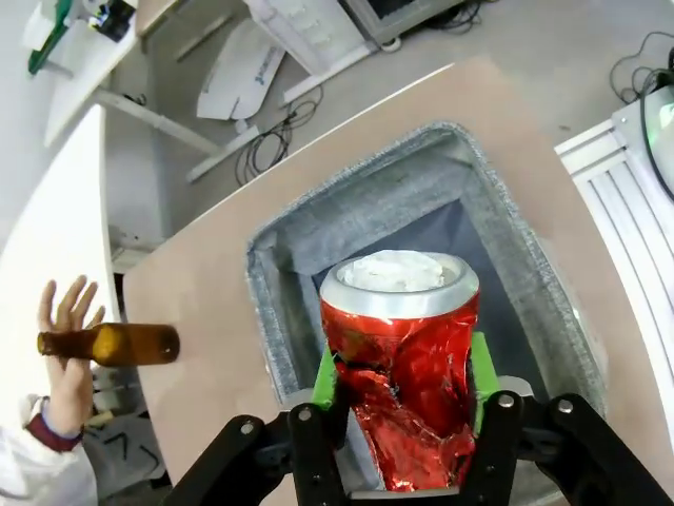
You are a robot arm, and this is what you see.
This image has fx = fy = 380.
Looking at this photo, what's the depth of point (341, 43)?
Its depth is about 54.7in.
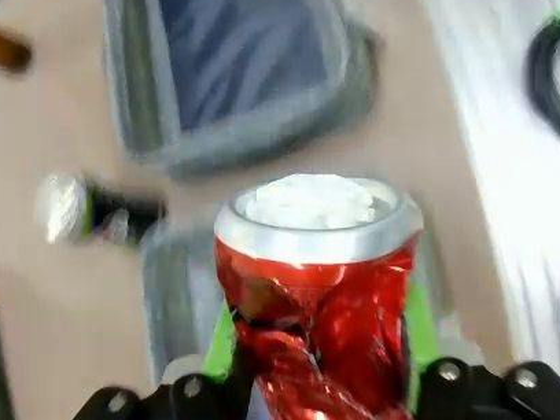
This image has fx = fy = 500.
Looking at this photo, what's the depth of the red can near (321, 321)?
Its depth is about 4.4in.
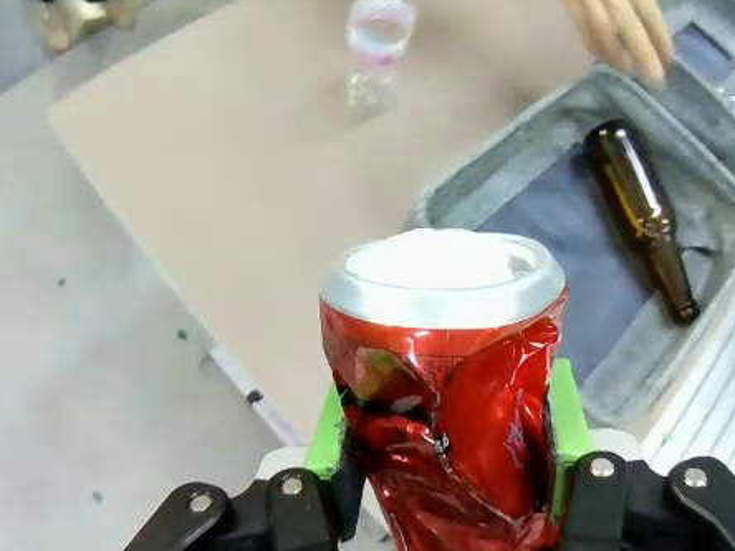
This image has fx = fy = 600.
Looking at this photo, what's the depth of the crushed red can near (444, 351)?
Its depth is about 4.2in.
